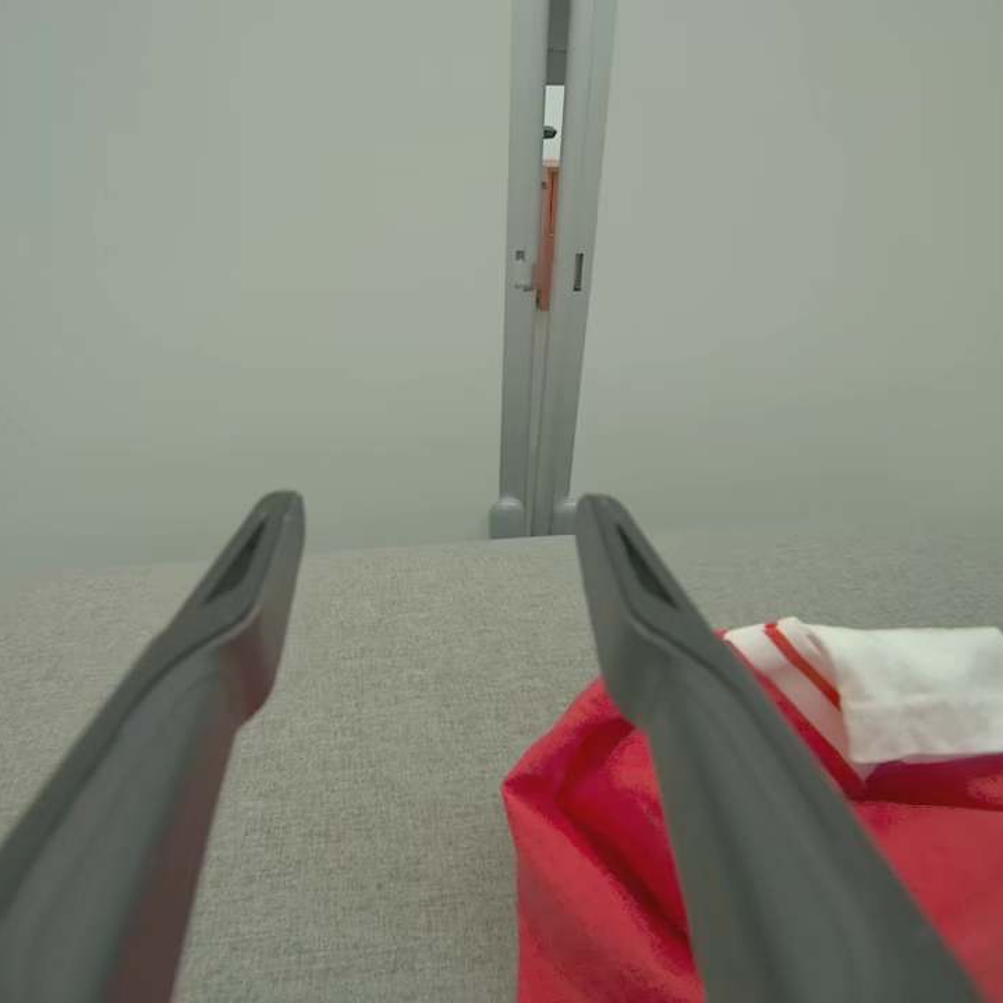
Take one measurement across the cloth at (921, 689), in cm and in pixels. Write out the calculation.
Real size: about 3.7 cm
Edges: (918, 761), (924, 630)
Size in pixels = sqrt((924 - 918)^2 + (761 - 630)^2) = 131 px
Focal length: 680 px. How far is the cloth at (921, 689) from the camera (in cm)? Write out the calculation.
Depth = focal length * real size / size in pixels = 680 * 3.7 / 131 = 19.2 cm
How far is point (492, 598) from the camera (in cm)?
36.7
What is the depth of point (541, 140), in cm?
59.7
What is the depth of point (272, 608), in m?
0.086
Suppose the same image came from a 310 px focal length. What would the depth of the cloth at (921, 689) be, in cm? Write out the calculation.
Depth = focal length * real size / size in pixels = 310 * 3.7 / 131 = 8.8 cm
